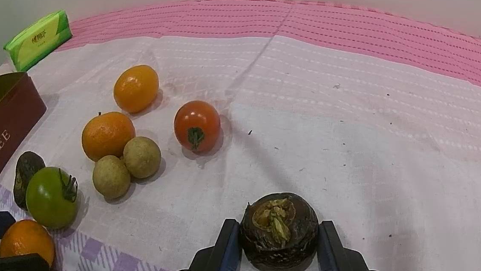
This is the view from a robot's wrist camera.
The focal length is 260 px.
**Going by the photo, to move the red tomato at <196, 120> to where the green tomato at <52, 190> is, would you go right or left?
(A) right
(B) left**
(B) left

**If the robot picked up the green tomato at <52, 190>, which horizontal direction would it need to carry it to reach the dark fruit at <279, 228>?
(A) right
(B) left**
(A) right

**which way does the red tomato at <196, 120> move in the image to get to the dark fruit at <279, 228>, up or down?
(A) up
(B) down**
(B) down

